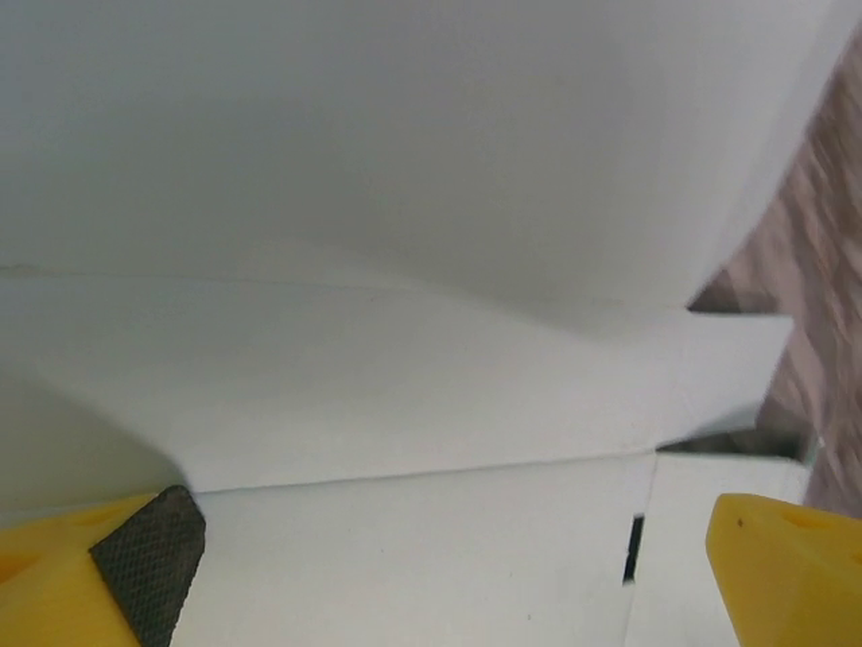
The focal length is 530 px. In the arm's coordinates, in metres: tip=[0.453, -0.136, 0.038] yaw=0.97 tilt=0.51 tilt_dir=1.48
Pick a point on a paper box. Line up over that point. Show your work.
Paper box: at (403, 270)
Going straight down, the gripper lands at: (399, 471)
Error right in the picture: about 0.001 m
Error up in the picture: about 0.043 m
Picture right, in the arm's axes = (cos(yaw), sin(yaw)) = (cos(0.97), sin(0.97)) = (0.565, 0.825)
Picture up, in the arm's axes = (-sin(yaw), cos(yaw)) = (-0.825, 0.565)
Move = error right * picture right + error up * picture up = 0.001 * (0.565, 0.825) + 0.043 * (-0.825, 0.565) = (-0.035, 0.025) m
New position = tip + move = (0.453, -0.136) + (-0.035, 0.025) = (0.418, -0.111) m
Length of the move = sqrt((-0.035)^2 + 0.025^2) = 0.043 m
Lined up before the move (within 0.02 m)? 0.043 >= 0.02, so no
